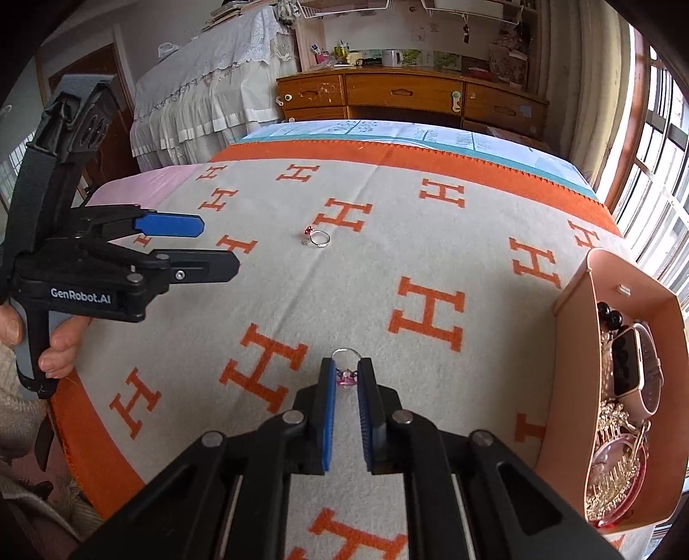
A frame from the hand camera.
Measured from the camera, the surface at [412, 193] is 24.2 centimeters away.
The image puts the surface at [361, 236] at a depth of 20.8 centimeters.
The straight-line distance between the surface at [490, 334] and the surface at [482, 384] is 3.4 centimeters.
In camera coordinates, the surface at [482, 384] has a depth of 12.6 centimeters.
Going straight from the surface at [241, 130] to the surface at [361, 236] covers 131.5 centimeters.
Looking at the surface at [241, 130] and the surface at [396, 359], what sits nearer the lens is the surface at [396, 359].
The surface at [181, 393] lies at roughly 14.0 centimeters from the camera.
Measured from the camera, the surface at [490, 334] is 14.4 centimeters away.
